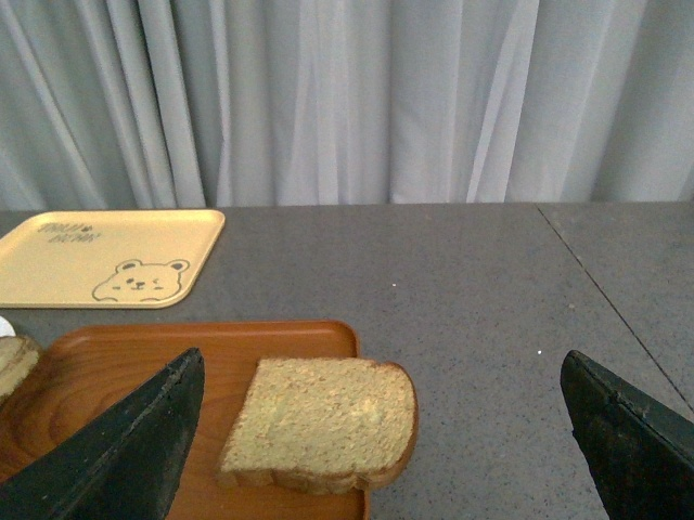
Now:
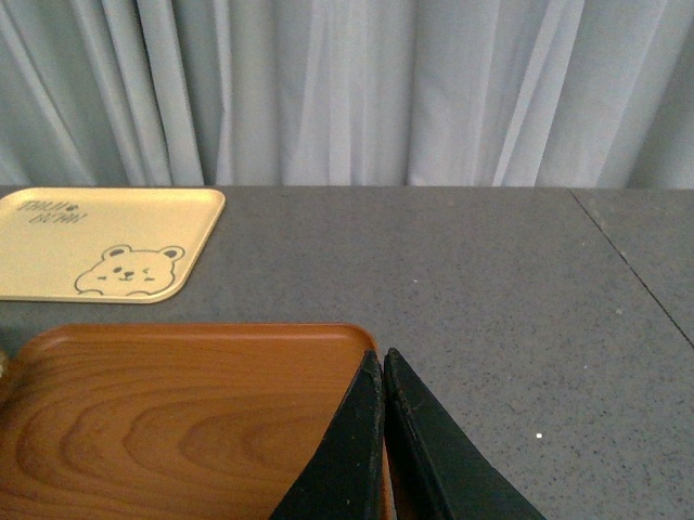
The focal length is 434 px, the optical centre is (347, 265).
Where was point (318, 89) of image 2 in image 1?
[306, 120]
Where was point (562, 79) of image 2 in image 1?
[519, 107]
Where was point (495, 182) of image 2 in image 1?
[468, 199]
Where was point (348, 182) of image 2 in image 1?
[336, 201]
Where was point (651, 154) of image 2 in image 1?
[606, 171]
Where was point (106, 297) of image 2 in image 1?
[121, 303]
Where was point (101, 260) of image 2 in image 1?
[115, 273]
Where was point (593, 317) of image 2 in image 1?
[549, 312]
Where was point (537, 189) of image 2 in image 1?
[506, 204]
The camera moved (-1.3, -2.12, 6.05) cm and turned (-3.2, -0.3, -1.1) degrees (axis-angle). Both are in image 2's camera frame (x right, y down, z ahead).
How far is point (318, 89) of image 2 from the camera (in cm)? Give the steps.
Match in image 1: (306, 120)
Lens distortion: small
Corrected for the turn = (306, 120) rotated by (3.2, 0.3, 1.1) degrees = (311, 92)
Shift in x = 311 - 318 = -7 px, too small to triangulate
Depth ~ 53.2 cm
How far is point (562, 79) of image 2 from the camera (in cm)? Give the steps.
Match in image 1: (519, 107)
Lens distortion: small
Corrected for the turn = (519, 107) rotated by (3.2, 0.3, 1.1) degrees = (529, 82)
Shift in x = 529 - 562 = -33 px
Pixels from centre = 529 - 347 = 182 px
Depth = (focal length * move right - pixels from centre * move ahead) / shift = (434 * (-1.3) - 182 * 6.05) / (-33) = (-564.2 - 1101.1) / (-33) = -1665.3 / (-33) = 50.5 cm
